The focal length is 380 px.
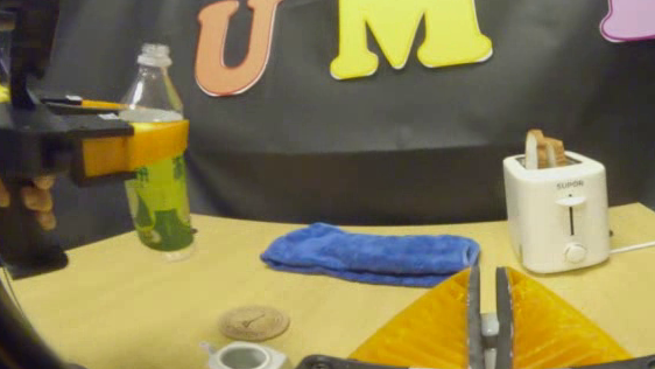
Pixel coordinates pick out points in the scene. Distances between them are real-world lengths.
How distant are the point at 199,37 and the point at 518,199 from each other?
37.10 inches

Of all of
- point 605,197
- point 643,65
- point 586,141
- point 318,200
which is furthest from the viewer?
point 318,200

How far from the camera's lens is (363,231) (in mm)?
759

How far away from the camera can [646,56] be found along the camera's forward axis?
0.413 metres

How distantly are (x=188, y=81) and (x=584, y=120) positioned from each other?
0.992 m

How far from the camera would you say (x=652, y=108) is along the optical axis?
44.0 cm

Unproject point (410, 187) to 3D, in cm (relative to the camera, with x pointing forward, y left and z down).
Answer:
(72.3, -16.2, 0.7)

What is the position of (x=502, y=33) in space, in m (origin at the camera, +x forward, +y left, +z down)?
(0.562, -0.303, -0.307)

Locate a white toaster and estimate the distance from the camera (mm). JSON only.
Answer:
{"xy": [556, 213], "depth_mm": 389}

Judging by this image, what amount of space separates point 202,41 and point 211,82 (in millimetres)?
145

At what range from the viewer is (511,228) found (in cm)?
54.4

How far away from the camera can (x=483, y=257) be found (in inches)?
21.21

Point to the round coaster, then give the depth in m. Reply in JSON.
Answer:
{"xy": [256, 321], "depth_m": 0.456}

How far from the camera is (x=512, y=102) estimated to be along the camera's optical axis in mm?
577

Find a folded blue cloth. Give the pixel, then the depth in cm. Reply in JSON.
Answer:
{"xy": [372, 253], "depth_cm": 56.4}

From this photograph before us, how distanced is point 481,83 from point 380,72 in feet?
0.682

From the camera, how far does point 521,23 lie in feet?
1.760

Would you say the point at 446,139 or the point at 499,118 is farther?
the point at 446,139

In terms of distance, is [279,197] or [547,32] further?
[279,197]

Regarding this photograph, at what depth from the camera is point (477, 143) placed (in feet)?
2.065
